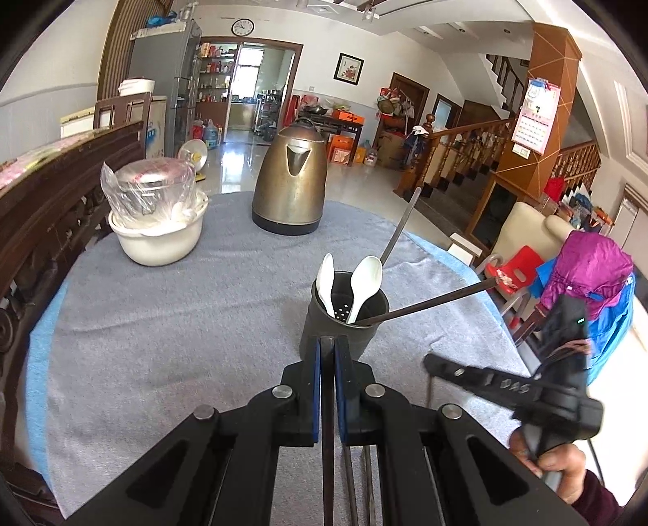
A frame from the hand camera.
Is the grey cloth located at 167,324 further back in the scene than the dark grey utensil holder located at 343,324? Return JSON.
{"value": true}
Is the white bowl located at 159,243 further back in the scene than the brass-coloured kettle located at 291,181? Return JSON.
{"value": false}
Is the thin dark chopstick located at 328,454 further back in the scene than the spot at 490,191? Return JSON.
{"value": false}
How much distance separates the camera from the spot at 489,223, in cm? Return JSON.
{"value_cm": 201.7}
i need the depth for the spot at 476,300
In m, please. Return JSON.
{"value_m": 0.448}
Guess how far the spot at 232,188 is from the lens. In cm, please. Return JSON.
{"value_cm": 220.4}
